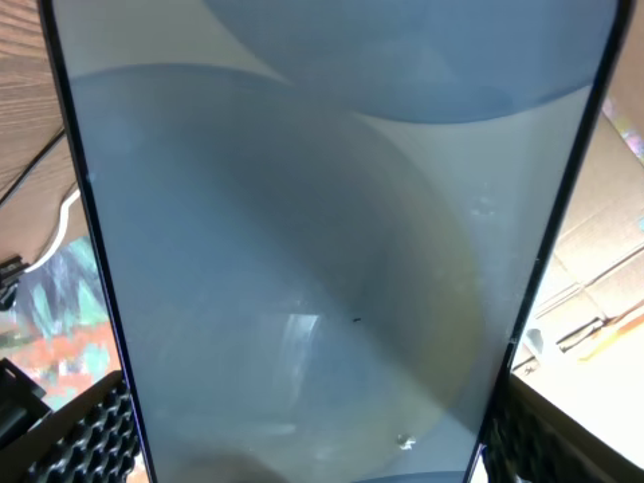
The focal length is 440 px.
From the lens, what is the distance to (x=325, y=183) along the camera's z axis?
0.070 meters

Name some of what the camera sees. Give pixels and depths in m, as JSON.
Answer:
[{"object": "phone", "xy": [311, 269], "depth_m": 0.077}]

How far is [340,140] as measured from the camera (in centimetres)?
6.7

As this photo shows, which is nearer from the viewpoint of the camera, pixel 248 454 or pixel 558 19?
pixel 558 19

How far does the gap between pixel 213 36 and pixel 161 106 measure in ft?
0.042

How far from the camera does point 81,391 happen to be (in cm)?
8.2

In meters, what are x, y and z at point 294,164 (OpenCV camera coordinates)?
(-0.004, -0.012, 0.069)

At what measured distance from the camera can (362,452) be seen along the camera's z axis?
95 mm

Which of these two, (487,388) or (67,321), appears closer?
(487,388)

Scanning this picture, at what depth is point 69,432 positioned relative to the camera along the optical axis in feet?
0.247

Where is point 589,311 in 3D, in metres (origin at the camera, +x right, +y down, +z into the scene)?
(0.546, 0.144, 0.915)

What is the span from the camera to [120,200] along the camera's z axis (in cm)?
7.0

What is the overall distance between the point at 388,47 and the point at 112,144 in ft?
0.143

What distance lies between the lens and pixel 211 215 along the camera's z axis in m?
0.072

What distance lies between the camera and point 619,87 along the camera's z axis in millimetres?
688

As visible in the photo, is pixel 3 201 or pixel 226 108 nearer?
pixel 226 108
